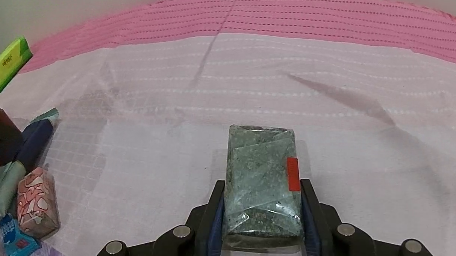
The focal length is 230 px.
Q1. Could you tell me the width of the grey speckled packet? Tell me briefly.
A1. That'd be about 2.9 centimetres.

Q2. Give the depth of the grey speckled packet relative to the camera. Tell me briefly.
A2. The camera is 9.7 centimetres from the grey speckled packet.

